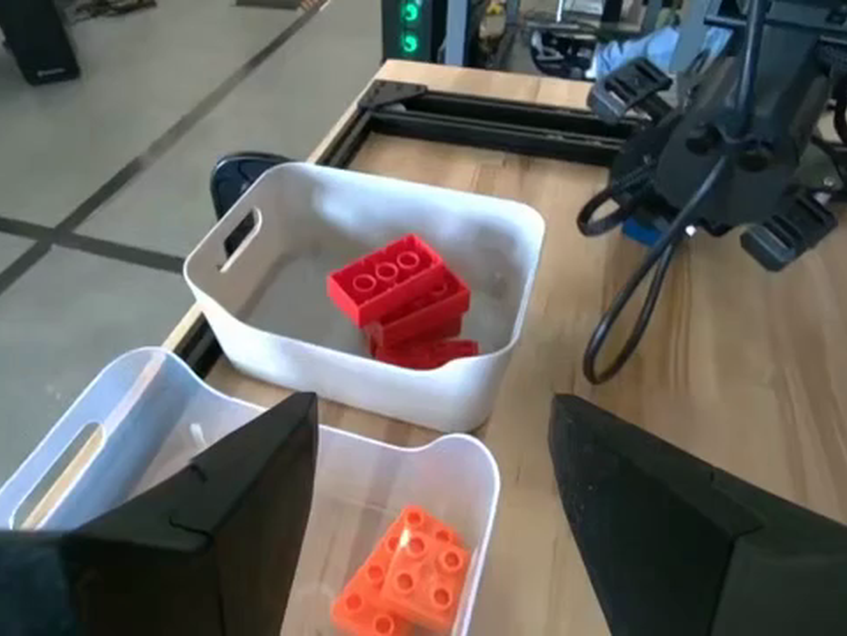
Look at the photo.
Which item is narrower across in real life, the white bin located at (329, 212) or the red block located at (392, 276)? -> The red block
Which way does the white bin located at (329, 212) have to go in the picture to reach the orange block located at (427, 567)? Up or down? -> Down
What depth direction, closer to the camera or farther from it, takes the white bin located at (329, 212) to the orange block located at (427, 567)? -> Closer
